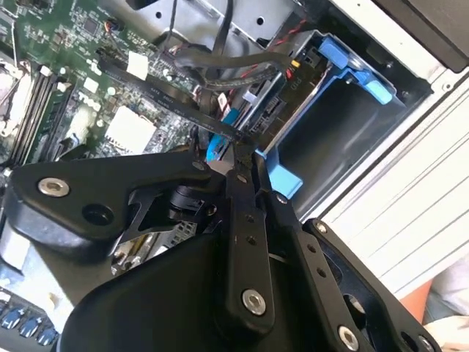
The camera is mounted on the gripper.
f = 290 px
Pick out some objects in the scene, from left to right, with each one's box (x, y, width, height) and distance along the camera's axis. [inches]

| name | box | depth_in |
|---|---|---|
| green circuit board | [0, 0, 195, 158] | 11.4 |
| black cable | [157, 0, 20, 60] | 11.3 |
| black cable | [174, 48, 118, 24] | 5.0 |
| blue connector | [206, 109, 34, 53] | 8.7 |

